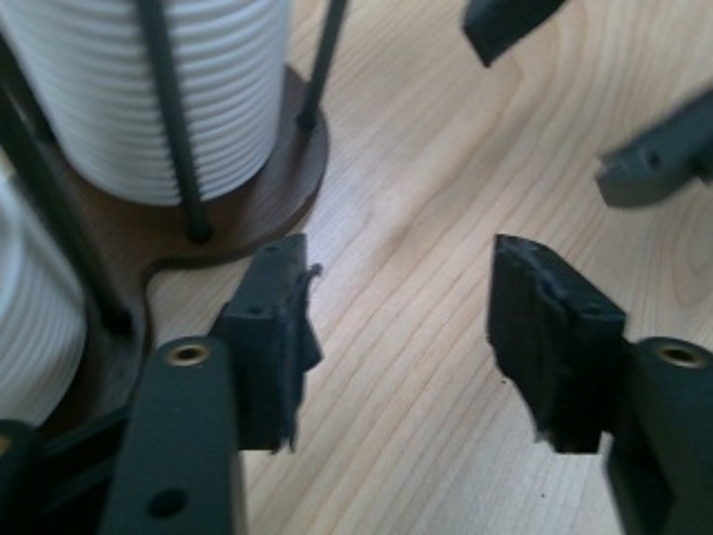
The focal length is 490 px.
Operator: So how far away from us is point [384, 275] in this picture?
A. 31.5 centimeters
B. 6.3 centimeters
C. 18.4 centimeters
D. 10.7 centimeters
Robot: C
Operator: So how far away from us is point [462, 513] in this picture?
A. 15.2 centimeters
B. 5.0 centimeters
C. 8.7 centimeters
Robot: A
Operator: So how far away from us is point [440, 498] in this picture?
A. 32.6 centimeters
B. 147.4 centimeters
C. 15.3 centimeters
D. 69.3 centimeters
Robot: C
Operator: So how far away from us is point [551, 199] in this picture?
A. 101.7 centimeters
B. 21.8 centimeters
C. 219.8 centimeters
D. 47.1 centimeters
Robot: B
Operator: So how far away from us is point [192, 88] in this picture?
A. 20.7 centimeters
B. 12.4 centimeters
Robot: B
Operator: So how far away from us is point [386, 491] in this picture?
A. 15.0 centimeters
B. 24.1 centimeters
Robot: A
